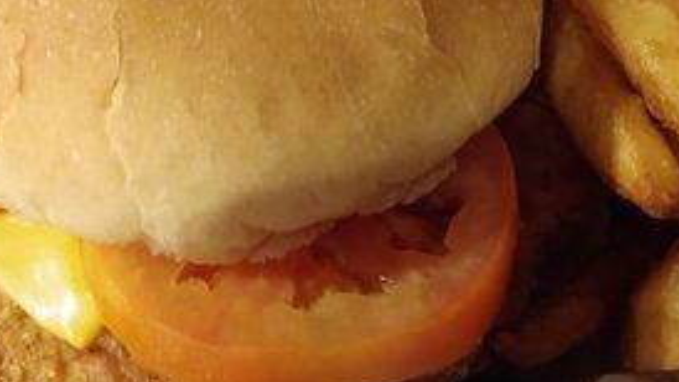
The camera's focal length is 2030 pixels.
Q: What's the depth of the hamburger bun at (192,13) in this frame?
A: Around 310 mm
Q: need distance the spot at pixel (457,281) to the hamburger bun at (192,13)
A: Around 61 mm
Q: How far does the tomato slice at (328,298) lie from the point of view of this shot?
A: Around 325 mm
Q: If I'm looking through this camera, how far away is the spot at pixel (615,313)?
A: Around 379 mm
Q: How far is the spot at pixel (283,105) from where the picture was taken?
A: Around 310 mm
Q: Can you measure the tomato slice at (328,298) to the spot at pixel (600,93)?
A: Around 60 mm
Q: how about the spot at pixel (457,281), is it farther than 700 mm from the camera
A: No
